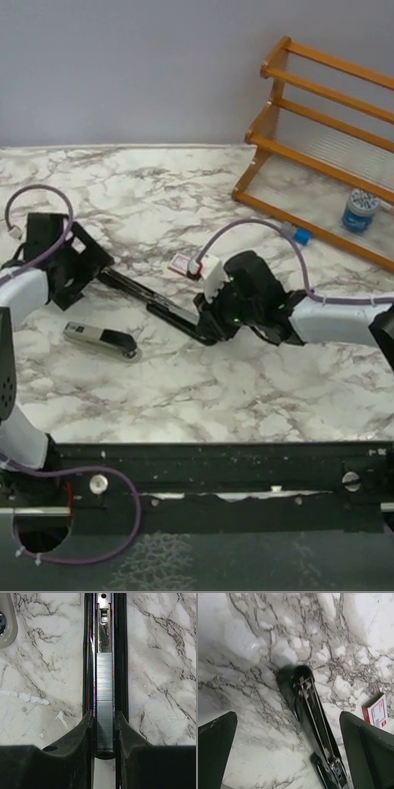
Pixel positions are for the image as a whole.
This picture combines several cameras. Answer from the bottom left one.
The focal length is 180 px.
point (132, 686)/the staple strip at (105, 687) farther from lens	point (132, 686)
the staple strip at (105, 687) / point (132, 686) distance (metres)	0.037
far object point (119, 742) vs point (134, 674)	point (134, 674)
depth at point (64, 749) (metres)	0.072
